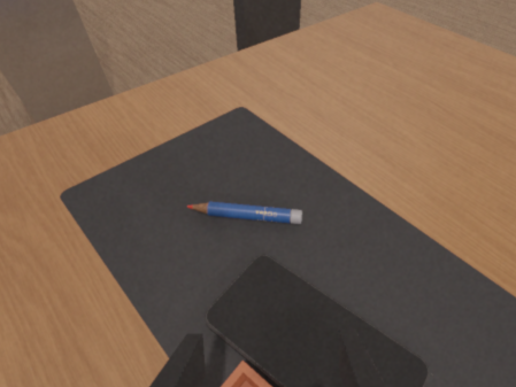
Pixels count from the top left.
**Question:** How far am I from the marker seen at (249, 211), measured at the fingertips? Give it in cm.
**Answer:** 14.8 centimeters.

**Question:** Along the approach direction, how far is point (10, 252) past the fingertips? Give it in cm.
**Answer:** 11.1 centimeters.

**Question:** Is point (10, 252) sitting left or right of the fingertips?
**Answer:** Left.

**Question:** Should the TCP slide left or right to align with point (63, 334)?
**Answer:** Left.

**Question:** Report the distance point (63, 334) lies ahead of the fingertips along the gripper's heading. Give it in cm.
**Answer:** 6.5 centimeters.

